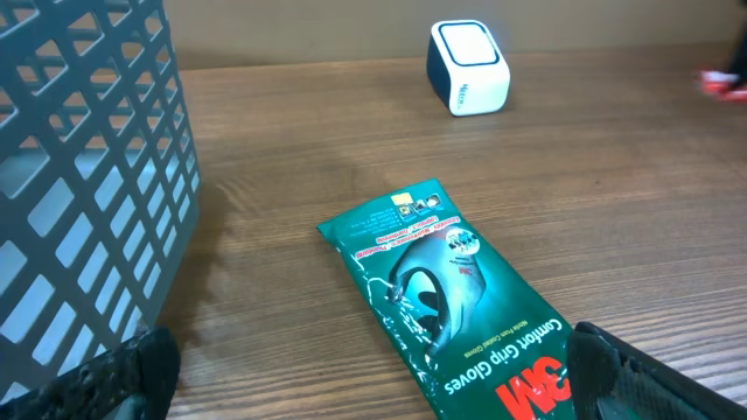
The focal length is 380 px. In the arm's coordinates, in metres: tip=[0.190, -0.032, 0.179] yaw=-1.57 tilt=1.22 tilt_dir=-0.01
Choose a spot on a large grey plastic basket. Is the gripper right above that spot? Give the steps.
Large grey plastic basket: pixel (99, 173)
Going straight down, the gripper lands: below the picture
Gap right in the picture ≈ -0.140 m
Gap up in the picture ≈ 0.105 m
Picture right, in the arm's axes = (cos(yaw), sin(yaw)) = (cos(-1.57), sin(-1.57)) = (0.001, -1.000)
Picture up, in the arm's axes = (-sin(yaw), cos(yaw)) = (1.000, 0.001)
Move = gap right · picture right + gap up · picture up = -0.140 · (0.001, -1.000) + 0.105 · (1.000, 0.001) = (0.105, 0.140) m
New position = tip + move = (0.190, -0.032) + (0.105, 0.140) = (0.295, 0.108) m
Distance to move = √(0.105² + 0.140²) = 0.175 m
Lined up (within 0.02 m)? 0.175 ≥ 0.02, so no
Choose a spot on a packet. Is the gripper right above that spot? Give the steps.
Packet: pixel (479, 334)
Going straight down, the gripper lands: below the picture
Gap right in the picture ≈ 0.087 m
Gap up in the picture ≈ 0.090 m
Picture right, in the arm's axes = (cos(yaw), sin(yaw)) = (cos(-1.57), sin(-1.57)) = (0.001, -1.000)
Picture up, in the arm's axes = (-sin(yaw), cos(yaw)) = (1.000, 0.001)
Move = gap right · picture right + gap up · picture up = 0.087 · (0.001, -1.000) + 0.090 · (1.000, 0.001) = (0.090, -0.087) m
New position = tip + move = (0.190, -0.032) + (0.090, -0.087) = (0.280, -0.119) m
Distance to move = √(0.090² + (-0.087)²) = 0.125 m
Lined up (within 0.02 m)? 0.125 ≥ 0.02, so no
